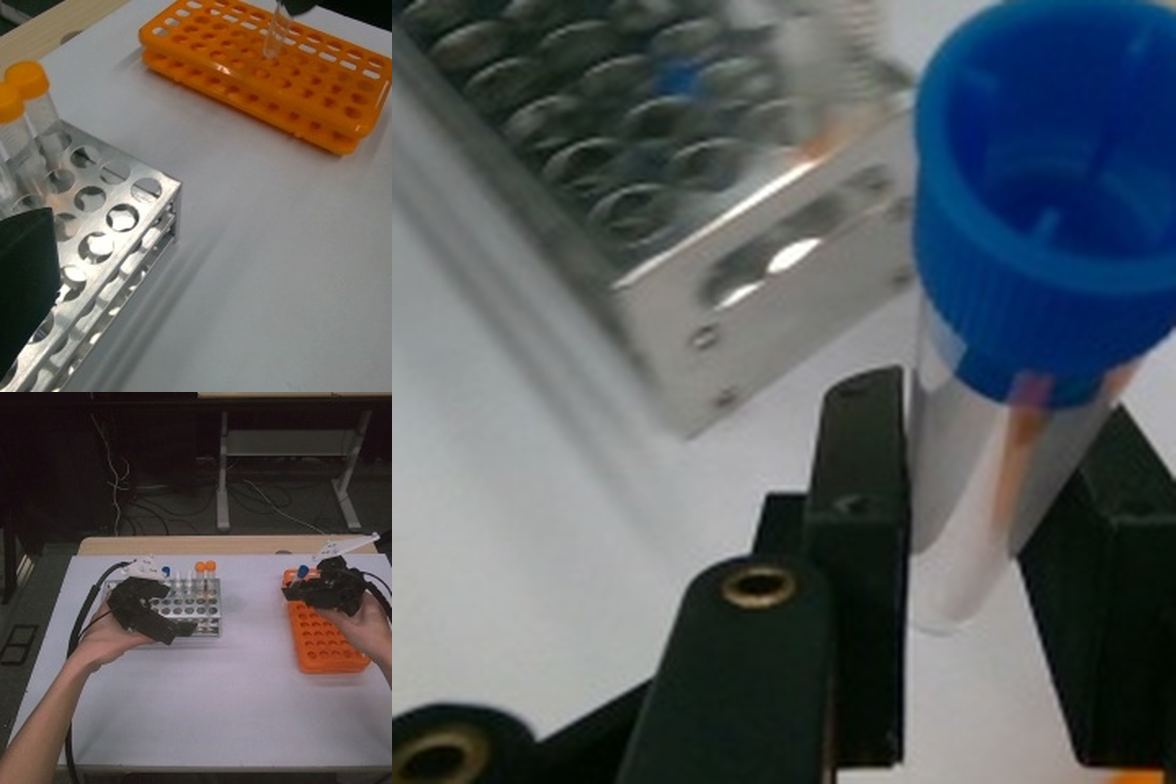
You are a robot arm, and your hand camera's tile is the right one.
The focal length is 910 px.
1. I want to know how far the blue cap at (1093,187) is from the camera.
5.2 centimetres from the camera.
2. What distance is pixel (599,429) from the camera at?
Maybe 28.6 centimetres.
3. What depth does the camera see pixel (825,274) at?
Roughly 26.6 centimetres.
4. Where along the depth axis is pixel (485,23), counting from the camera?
Its depth is about 28.1 centimetres.
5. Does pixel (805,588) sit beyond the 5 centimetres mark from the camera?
Yes.
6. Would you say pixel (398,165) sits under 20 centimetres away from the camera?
No.
